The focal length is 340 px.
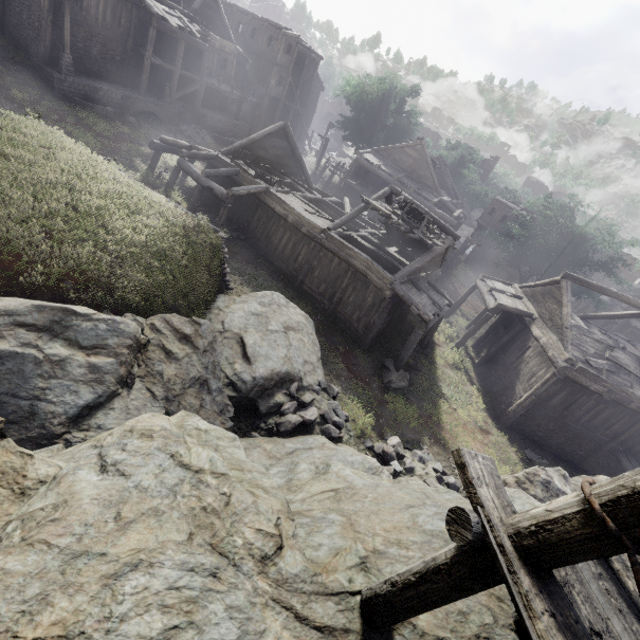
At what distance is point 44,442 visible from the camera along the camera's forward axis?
654 cm

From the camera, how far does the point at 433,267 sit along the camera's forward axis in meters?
20.6

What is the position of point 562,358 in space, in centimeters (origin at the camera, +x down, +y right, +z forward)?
(183, 1181, 1645)

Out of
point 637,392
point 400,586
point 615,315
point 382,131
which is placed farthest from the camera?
point 382,131

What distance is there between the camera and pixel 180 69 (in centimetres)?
2557

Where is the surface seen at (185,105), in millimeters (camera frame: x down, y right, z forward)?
(-18467, -11516, 28723)

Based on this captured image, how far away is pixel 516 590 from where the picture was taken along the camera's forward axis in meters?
2.61

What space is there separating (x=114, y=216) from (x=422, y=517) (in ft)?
35.9

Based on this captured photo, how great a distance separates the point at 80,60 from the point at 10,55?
3.77 meters

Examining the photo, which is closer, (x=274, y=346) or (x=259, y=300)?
(x=274, y=346)

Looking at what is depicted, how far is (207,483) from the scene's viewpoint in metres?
4.89

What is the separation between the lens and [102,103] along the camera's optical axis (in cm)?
2243

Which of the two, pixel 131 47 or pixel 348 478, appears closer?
pixel 348 478

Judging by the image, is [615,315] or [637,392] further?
[615,315]

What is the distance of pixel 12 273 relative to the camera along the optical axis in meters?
7.75

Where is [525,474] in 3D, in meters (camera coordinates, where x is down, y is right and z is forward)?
(5.23, 6.98, 11.57)

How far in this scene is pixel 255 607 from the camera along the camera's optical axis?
13.3 feet

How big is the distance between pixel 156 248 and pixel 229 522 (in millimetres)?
8339

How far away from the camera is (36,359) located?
676 cm

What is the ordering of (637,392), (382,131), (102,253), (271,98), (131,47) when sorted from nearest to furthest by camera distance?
(102,253) → (637,392) → (131,47) → (271,98) → (382,131)

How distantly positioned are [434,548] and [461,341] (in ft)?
58.0

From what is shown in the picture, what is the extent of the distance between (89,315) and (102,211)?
13.1 ft

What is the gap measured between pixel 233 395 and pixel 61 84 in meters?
23.7
